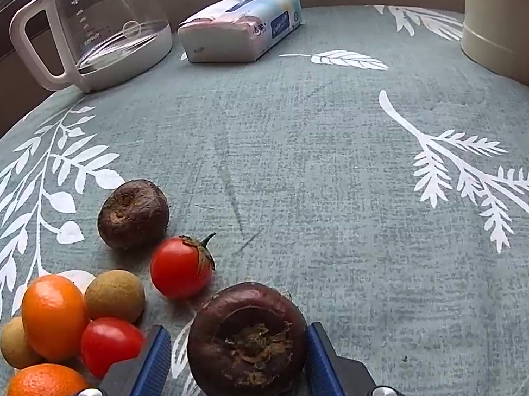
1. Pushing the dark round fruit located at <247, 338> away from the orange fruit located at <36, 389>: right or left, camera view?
right
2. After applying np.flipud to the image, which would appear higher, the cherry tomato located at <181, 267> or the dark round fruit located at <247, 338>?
the dark round fruit
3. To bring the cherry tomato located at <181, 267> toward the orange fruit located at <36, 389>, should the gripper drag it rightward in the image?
no
